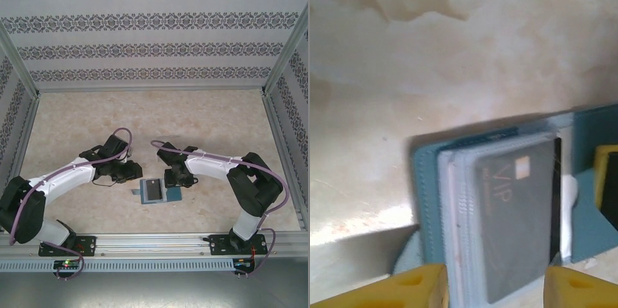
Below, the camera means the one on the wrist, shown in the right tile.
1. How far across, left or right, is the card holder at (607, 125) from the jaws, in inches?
From here, 2.8 inches to the right.
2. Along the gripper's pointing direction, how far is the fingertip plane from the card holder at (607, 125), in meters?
0.134 meters.
